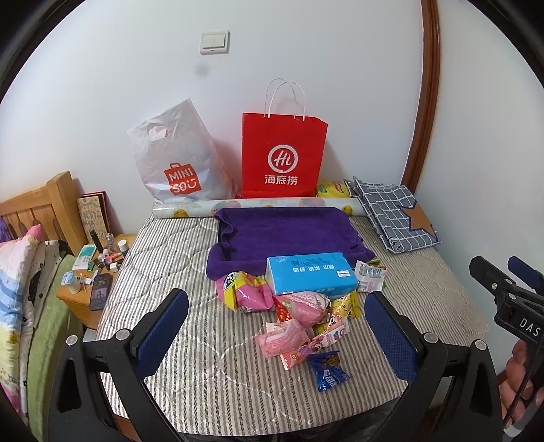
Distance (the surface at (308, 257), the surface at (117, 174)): 74.6 cm
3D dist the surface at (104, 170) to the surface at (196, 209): 47.8 cm
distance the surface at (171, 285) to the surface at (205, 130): 39.7 cm
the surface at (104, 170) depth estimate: 57.9 cm
